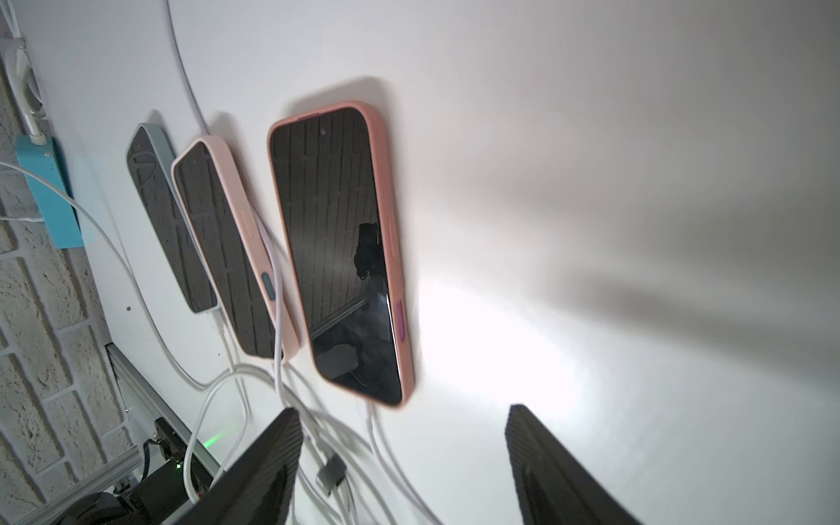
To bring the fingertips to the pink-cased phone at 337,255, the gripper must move 0.04 m left, 0.02 m up and 0.08 m forward.
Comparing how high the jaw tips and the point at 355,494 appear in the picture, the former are higher.
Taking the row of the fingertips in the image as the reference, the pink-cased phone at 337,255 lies above it.
